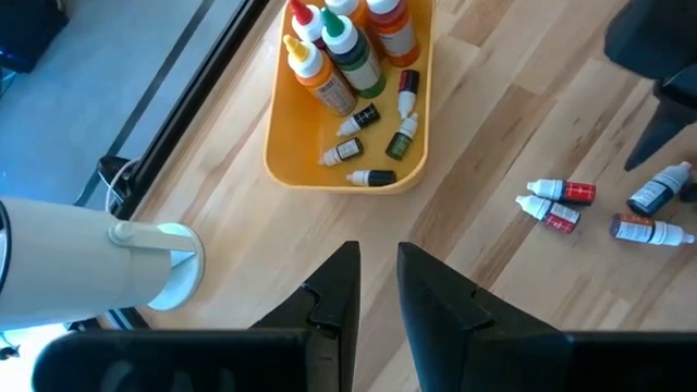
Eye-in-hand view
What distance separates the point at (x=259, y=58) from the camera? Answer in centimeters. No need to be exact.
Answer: 44 centimeters
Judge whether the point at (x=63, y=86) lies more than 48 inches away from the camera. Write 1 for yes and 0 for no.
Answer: 1
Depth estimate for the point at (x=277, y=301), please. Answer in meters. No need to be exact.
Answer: 0.37 meters
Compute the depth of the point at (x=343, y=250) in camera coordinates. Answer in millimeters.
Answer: 98 millimeters
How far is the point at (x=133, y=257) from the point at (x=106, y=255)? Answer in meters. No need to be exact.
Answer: 0.03 meters
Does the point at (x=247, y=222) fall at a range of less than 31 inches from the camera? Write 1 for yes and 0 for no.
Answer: 1
